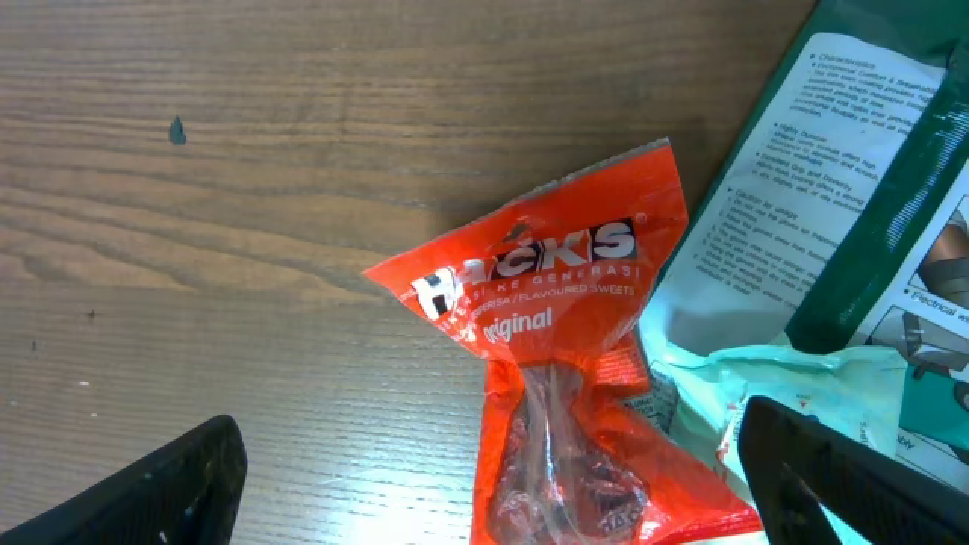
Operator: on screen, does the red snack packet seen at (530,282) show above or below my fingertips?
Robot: above
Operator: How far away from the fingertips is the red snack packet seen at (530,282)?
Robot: 83 mm
